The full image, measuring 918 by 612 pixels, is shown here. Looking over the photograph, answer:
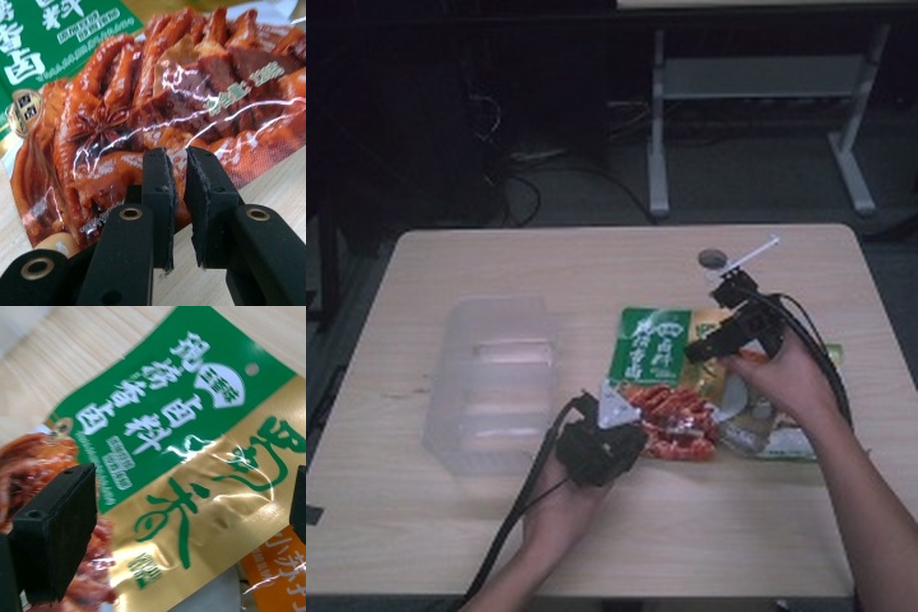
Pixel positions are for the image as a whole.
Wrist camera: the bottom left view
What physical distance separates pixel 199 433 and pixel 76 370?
0.122 m

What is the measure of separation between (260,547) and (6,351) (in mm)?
243

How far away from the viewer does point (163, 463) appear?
156mm

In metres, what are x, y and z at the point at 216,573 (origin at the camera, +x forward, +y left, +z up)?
(0.126, -0.029, -0.053)

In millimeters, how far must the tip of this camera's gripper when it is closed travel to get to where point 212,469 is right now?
38

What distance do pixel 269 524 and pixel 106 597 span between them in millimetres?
86

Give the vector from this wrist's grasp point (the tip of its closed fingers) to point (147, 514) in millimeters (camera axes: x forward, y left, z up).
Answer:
(34, 17, -22)

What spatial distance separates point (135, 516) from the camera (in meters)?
0.147

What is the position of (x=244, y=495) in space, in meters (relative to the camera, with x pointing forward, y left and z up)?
(0.135, -0.045, -0.018)

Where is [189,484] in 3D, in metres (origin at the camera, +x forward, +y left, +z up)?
(0.146, -0.020, -0.013)

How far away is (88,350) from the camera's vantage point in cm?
22.7

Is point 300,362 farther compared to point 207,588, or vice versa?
point 300,362

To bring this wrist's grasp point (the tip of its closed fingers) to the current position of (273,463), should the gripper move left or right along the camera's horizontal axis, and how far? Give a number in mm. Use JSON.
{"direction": "right", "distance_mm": 46}

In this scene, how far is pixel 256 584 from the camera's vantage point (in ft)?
0.420

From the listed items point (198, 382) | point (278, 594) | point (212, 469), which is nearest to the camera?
point (278, 594)

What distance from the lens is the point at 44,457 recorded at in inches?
7.39

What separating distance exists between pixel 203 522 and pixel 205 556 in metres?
0.016

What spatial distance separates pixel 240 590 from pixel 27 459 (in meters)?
0.155

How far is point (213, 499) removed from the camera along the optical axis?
0.456 feet

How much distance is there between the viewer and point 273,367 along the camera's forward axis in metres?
0.155

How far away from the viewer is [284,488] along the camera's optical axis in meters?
0.129

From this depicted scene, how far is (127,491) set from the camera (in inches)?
6.09

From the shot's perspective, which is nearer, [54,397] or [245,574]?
[245,574]

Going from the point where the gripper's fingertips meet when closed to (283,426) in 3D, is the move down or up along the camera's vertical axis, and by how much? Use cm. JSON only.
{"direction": "up", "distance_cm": 2.3}

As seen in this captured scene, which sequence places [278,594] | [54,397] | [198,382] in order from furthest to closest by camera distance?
[54,397] > [198,382] > [278,594]

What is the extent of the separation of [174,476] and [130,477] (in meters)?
0.025

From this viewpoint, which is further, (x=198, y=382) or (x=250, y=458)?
(x=198, y=382)
